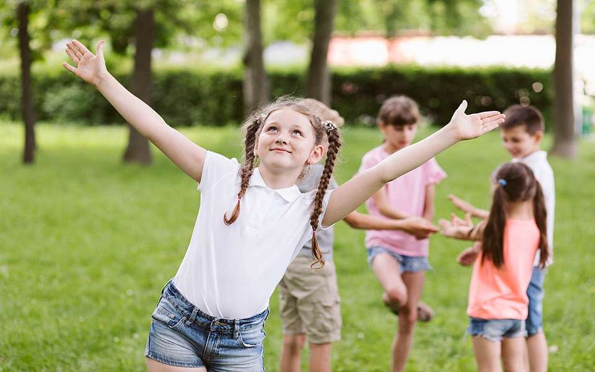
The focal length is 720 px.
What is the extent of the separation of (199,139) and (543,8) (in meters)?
38.1

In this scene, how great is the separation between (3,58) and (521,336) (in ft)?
51.7

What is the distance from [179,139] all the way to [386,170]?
0.75 meters

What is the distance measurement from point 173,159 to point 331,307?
5.42ft

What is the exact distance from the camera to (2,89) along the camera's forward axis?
2328cm

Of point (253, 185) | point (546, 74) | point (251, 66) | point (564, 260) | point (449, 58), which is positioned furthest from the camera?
point (449, 58)

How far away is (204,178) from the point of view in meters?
2.65

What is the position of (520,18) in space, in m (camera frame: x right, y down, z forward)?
(16.89, -12.67, 54.34)

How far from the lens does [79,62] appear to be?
2.62 m

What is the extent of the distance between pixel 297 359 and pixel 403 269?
898 mm

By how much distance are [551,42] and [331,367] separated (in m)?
31.1

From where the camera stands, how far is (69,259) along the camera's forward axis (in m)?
7.05

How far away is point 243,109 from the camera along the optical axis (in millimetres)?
20594

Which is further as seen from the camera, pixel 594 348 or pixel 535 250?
pixel 594 348

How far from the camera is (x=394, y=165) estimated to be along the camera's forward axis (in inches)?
100

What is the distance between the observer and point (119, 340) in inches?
197

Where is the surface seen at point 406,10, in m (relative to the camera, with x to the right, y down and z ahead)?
(2.68, -4.29, 17.61)

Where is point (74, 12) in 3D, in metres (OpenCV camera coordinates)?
(-4.19, -3.26, 13.48)

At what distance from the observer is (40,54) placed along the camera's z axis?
14.3 meters

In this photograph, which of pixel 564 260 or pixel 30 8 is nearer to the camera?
pixel 564 260

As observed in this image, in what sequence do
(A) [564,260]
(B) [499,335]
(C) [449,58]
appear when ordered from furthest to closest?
(C) [449,58]
(A) [564,260]
(B) [499,335]

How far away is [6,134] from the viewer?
729 inches

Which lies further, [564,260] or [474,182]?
[474,182]
